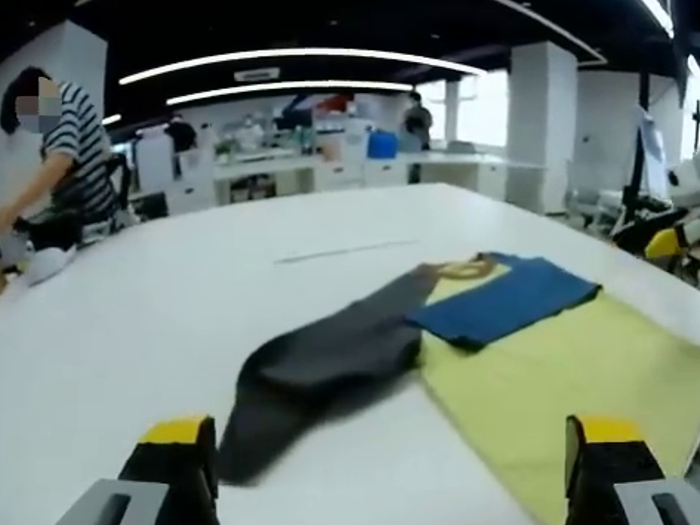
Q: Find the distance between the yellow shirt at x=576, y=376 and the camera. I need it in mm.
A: Around 231 millimeters.
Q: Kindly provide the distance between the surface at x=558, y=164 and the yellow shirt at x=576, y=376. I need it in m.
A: ~4.360 meters
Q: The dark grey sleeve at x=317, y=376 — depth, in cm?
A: The camera is 25.1 centimeters from the dark grey sleeve at x=317, y=376.
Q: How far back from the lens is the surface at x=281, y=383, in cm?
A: Somewhere near 23.7 centimeters.
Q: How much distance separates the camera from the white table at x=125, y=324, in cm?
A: I'd estimate 36.0 centimeters.
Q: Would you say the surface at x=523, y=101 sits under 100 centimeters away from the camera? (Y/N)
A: N
